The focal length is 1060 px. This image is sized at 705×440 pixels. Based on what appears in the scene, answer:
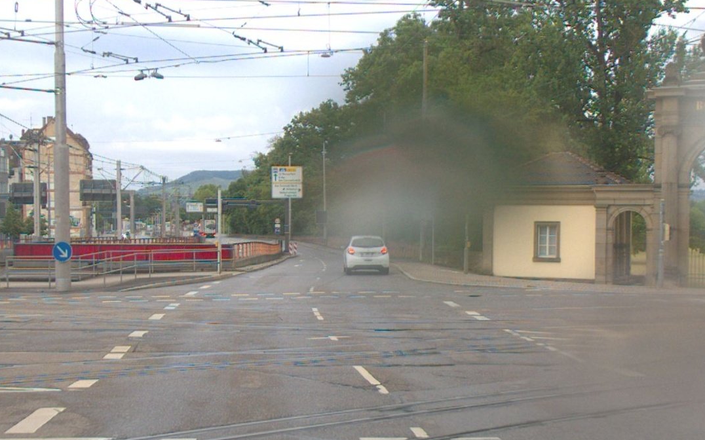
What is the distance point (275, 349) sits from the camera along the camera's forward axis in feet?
52.7

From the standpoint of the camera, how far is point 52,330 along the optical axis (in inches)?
736

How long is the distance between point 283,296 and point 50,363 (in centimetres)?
1356

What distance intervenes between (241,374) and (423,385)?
2305mm

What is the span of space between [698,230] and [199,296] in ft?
81.2

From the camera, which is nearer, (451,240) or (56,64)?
(56,64)

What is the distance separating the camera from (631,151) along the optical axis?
6448 centimetres

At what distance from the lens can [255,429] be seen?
8972mm

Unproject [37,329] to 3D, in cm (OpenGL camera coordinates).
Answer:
(-567, -186, -1881)

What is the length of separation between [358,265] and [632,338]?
23.0 m

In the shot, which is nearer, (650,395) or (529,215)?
(650,395)

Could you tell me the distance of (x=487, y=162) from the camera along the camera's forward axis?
54.2 m

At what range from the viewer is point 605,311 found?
915 inches

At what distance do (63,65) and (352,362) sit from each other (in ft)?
67.3

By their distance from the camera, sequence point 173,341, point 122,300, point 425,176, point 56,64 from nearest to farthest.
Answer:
point 173,341
point 122,300
point 56,64
point 425,176

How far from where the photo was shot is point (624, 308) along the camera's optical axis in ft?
79.0

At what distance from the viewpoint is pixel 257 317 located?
844 inches

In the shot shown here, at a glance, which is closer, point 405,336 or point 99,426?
point 99,426

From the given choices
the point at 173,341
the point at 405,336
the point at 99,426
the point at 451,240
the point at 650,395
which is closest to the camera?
the point at 99,426

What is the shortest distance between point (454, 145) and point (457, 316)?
34.4m

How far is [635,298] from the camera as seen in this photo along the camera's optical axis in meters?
26.8

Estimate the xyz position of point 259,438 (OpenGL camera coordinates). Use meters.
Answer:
(-0.75, -1.69, -8.51)

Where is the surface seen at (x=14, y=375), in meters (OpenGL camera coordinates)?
(-4.12, -1.80, -12.71)
